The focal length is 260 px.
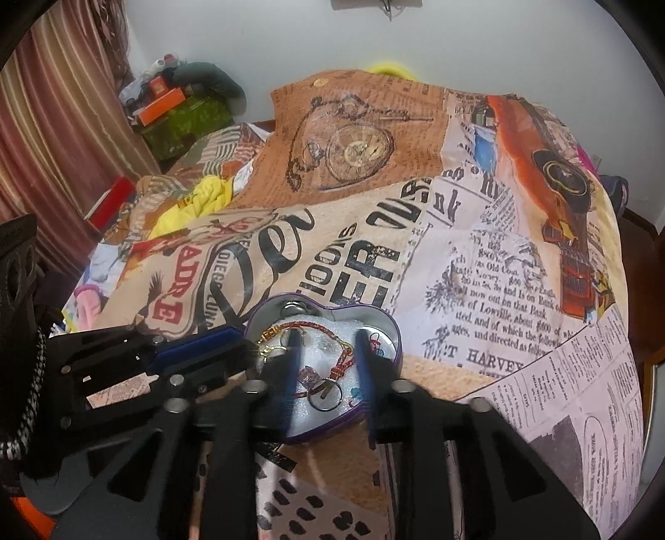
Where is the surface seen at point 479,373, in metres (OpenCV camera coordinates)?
(0.106, 0.068, 0.144)

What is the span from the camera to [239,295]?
24.6 cm

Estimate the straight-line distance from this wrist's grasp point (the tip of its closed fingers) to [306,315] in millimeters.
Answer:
50

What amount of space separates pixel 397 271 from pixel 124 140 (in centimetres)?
187.1

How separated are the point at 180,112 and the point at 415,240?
4.965 ft

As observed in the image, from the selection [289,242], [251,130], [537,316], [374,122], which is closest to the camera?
[537,316]

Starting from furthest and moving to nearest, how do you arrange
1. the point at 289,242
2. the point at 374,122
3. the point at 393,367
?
the point at 374,122
the point at 289,242
the point at 393,367

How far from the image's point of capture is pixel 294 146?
46.9 centimetres

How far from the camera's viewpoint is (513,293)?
16.7cm

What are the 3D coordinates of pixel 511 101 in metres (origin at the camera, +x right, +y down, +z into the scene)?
(0.456, -0.423, 0.389)

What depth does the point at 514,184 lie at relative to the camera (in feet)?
1.07

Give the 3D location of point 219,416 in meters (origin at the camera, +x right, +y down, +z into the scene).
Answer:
(-0.032, 0.044, 0.066)

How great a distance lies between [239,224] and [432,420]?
36.2 centimetres

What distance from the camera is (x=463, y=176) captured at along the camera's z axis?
279 millimetres

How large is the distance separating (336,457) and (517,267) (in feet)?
0.68

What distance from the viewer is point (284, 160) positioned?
0.49 m

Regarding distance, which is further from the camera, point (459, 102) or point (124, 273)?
point (459, 102)

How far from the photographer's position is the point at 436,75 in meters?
0.85

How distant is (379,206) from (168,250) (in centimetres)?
26.1

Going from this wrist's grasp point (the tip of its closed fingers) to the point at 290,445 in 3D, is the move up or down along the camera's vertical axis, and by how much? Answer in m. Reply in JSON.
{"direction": "down", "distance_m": 0.074}

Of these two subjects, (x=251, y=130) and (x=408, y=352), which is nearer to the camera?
(x=408, y=352)

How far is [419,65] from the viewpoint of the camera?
841 millimetres

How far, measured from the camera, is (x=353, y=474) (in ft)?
0.40

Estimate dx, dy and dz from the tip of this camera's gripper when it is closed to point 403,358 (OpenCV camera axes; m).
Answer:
(0.055, 0.022, 0.038)

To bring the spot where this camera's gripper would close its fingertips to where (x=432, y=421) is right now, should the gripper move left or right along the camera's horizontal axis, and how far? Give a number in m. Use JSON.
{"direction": "right", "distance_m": 0.030}

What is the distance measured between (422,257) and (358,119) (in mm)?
369

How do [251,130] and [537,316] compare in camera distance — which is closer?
[537,316]
